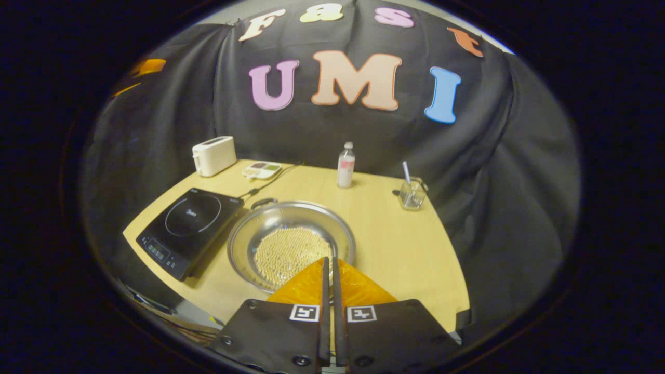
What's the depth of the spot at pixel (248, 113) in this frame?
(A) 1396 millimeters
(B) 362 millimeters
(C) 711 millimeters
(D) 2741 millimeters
C
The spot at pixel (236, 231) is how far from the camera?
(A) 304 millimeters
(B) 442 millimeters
A
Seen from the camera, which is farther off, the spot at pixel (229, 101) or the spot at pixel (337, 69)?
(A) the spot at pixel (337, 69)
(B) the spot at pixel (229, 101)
B
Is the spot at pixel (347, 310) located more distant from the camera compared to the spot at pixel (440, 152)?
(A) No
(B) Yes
A
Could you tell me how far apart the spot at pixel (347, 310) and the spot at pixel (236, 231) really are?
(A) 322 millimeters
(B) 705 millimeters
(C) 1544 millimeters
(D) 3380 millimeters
A
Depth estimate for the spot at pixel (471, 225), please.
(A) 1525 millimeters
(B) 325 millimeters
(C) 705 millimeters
C
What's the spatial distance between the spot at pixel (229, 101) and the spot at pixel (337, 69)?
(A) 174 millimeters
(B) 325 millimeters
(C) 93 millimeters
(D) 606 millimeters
D
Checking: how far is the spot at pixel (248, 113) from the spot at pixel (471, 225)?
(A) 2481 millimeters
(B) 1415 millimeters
B
